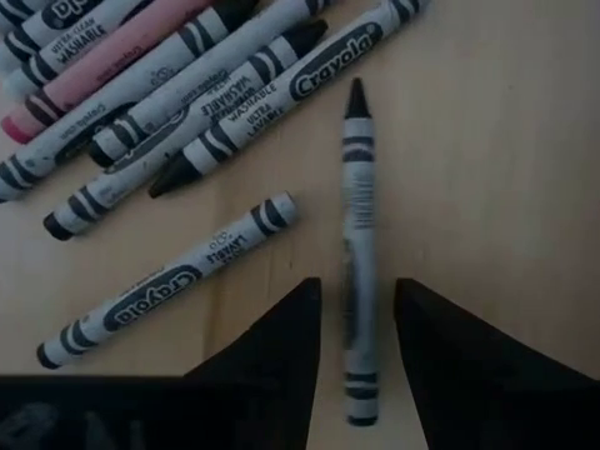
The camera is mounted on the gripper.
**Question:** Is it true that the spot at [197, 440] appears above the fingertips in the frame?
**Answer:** No.

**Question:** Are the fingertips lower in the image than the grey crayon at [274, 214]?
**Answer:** Yes.

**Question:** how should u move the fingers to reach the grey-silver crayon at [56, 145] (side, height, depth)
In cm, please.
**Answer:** 8.1 cm left; 4.0 cm up; 1.0 cm forward.

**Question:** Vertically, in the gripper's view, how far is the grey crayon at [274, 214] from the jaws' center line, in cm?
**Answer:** 2.3 cm up.

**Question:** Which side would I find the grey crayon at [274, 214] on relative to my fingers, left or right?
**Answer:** Left.

